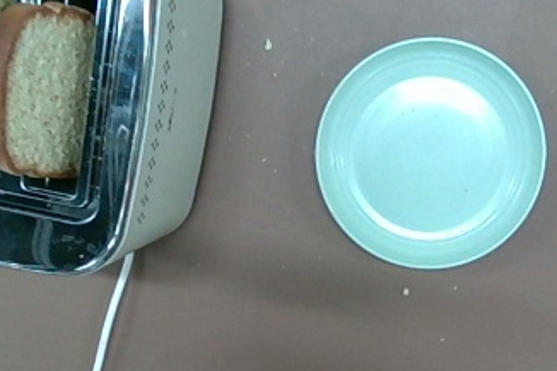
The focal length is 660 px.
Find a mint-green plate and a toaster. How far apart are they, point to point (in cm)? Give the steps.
Mint-green plate: pixel (431, 149), depth ≈ 58.8 cm
Toaster: pixel (166, 65), depth ≈ 44.7 cm
Difference across the image ≈ 19.5 cm
Depth difference = 58.8 − 44.7 = 14.1 cm
Total distance = √(difference across the image² + depth difference²) = √(19.5² + 14.1²) = 24.1 cm
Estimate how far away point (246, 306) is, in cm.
62.9
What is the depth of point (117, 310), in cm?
63.2
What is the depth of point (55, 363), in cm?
64.5
